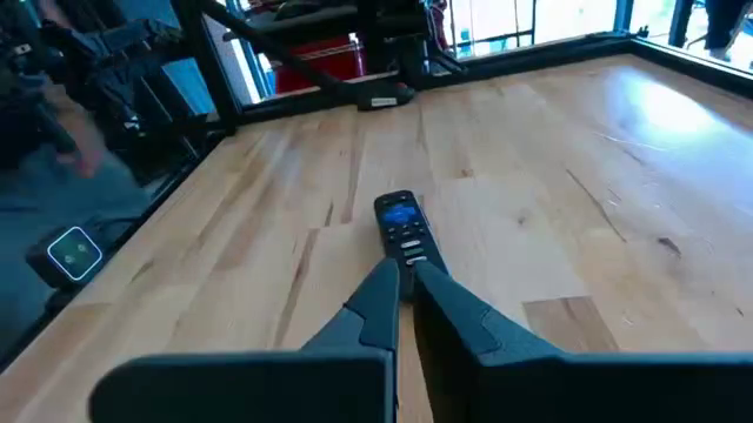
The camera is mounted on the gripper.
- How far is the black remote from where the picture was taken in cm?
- Somewhere near 30.6 cm.
